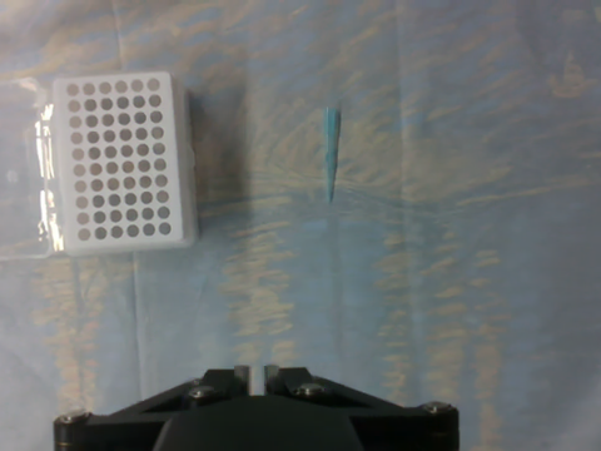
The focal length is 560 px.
- Depth to point (267, 305), please. Measure in centimetres. Reply in plain English.
- It's roughly 42.6 cm from the lens.
- Depth to point (376, 385), please. Measure in centimetres. Reply in plain English.
- It's roughly 43.1 cm from the lens.
- Depth to point (354, 72), please. Measure in centimetres. Reply in plain English.
- It's roughly 42.8 cm from the lens.
- Depth to point (590, 120), please. Measure in centimetres. Reply in plain English.
- It's roughly 43.8 cm from the lens.
- Depth to point (473, 420), please. Measure in centimetres. Reply in plain English.
- It's roughly 43.4 cm from the lens.
- Depth to point (413, 60), please. Measure in centimetres. Reply in plain English.
- It's roughly 43.0 cm from the lens.
